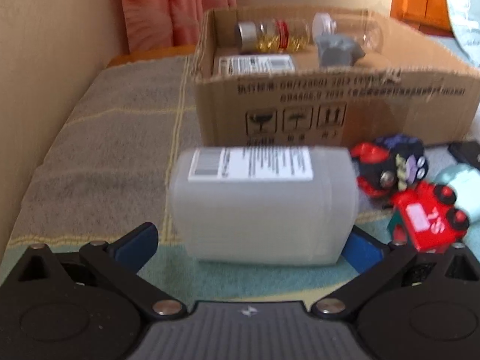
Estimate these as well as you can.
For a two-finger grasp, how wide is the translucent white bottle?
9 centimetres
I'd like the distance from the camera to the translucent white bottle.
11 centimetres
